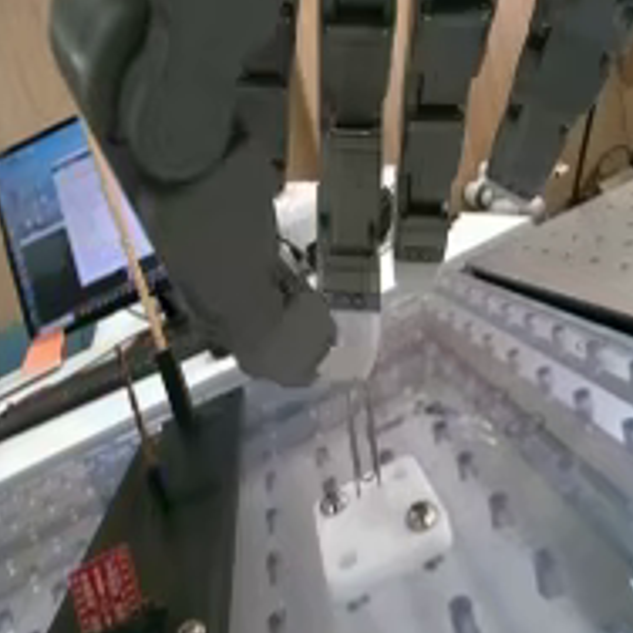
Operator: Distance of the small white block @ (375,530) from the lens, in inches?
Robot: 6 inches
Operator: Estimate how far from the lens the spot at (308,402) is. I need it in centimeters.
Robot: 27 centimeters
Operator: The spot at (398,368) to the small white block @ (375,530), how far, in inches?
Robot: 5 inches
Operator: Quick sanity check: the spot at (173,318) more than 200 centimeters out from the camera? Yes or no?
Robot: No
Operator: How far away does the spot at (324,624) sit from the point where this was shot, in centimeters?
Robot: 14 centimeters
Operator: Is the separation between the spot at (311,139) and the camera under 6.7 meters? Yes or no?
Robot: Yes
